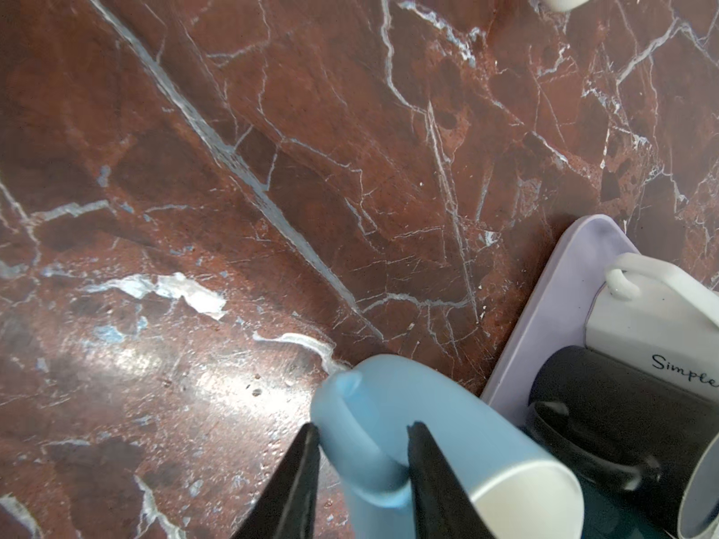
Operator: Scanning the image from right to left, would you reach the handle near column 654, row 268 before or after the gripper?
Robot: before
Operator: With image rows numbered from the top starting at zero, is the row number of the black mug near column 648, row 440 smaller than that of the handle?
Robot: no
